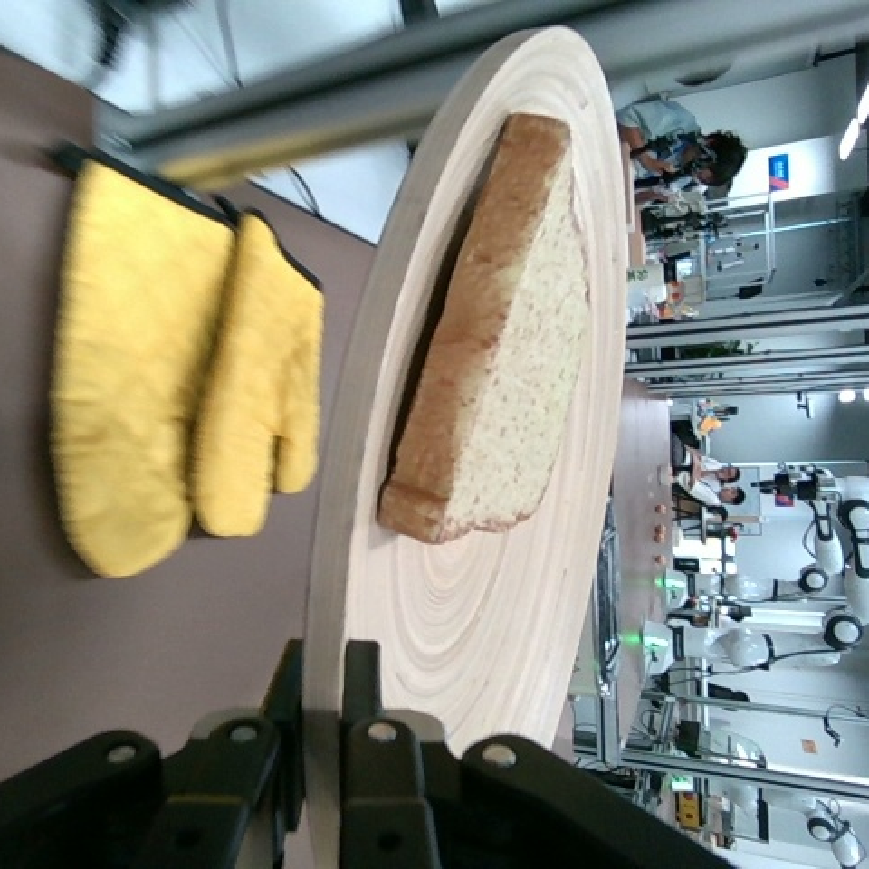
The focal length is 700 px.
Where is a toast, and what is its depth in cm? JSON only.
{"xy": [502, 344], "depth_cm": 17.8}
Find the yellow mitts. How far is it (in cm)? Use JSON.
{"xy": [178, 379], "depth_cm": 43.5}
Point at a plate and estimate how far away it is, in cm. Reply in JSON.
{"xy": [487, 614], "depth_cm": 28.0}
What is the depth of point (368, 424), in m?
0.131
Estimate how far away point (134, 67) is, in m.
0.431
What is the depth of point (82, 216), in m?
0.369
